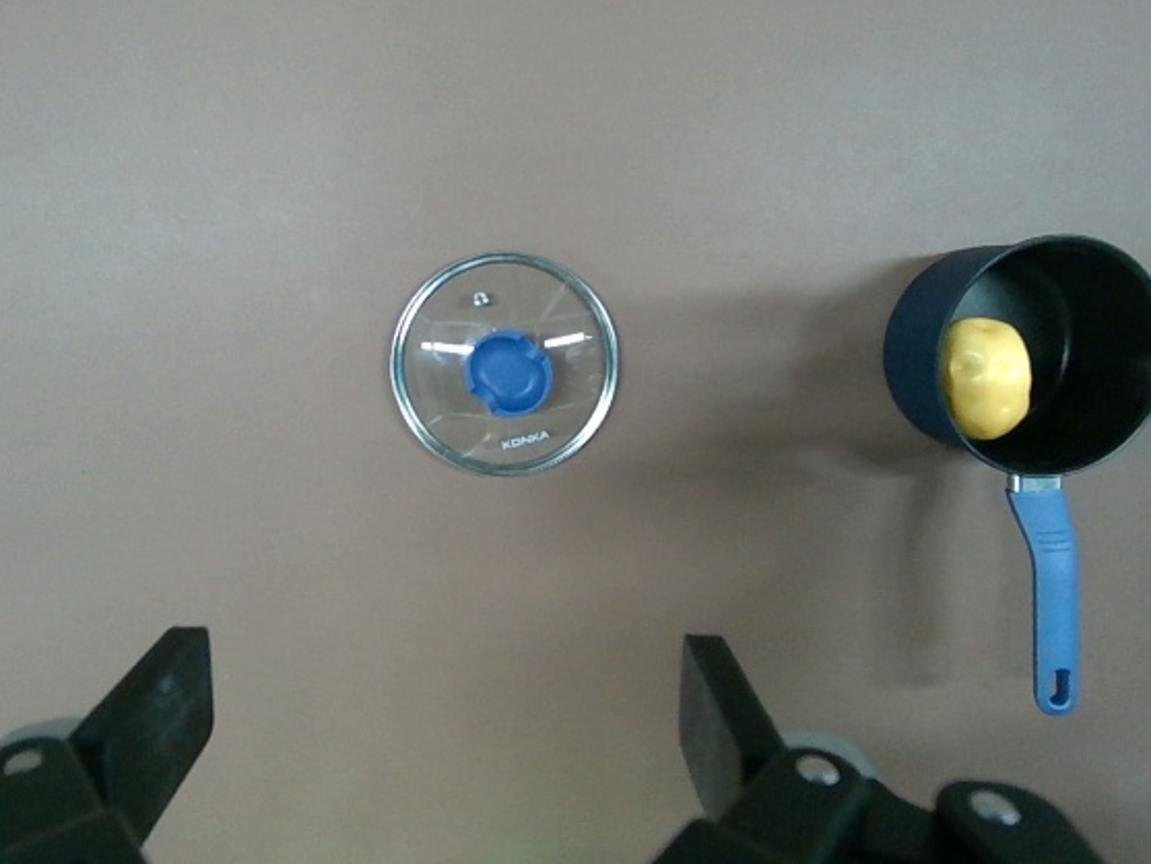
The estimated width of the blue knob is 6.3 cm.
